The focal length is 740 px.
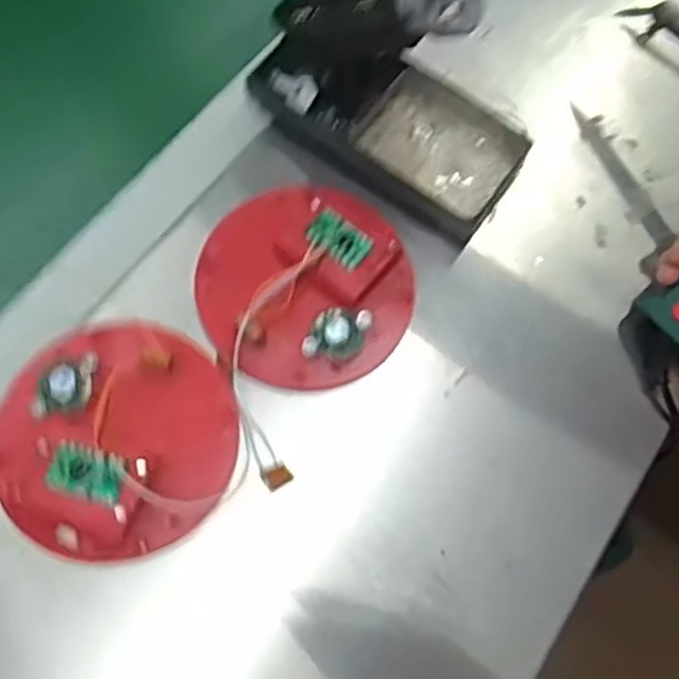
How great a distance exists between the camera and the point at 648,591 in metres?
1.006

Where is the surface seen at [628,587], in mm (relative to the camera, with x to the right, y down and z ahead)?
(392, 336, 1009)

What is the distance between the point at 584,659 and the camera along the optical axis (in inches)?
39.89

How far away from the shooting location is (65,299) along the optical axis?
1.422 feet

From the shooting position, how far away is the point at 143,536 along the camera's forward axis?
0.367 m

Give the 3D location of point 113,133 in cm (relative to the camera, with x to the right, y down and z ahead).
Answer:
(-18.3, -16.7, 59.7)

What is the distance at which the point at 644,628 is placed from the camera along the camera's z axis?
3.308 feet

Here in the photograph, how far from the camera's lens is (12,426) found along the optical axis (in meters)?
0.380

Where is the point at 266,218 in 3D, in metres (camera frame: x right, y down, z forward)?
(-0.043, -0.071, 0.432)

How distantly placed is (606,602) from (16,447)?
87.8 centimetres

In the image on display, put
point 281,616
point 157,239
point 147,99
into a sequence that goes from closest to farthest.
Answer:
point 157,239
point 147,99
point 281,616

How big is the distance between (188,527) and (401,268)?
0.184 meters

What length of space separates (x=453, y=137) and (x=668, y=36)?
0.142m

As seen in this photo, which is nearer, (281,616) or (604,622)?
(281,616)

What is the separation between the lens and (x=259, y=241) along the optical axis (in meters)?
0.426

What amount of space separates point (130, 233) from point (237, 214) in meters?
0.069

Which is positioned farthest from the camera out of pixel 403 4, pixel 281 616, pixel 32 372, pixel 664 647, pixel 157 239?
pixel 664 647

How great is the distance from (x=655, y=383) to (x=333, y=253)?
0.200 meters

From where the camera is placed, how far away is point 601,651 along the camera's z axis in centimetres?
101.3

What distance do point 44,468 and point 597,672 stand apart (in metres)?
0.903

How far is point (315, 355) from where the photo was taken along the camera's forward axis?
15.95 inches

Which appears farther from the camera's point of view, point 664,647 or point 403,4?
point 664,647

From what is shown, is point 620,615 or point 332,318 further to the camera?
point 620,615
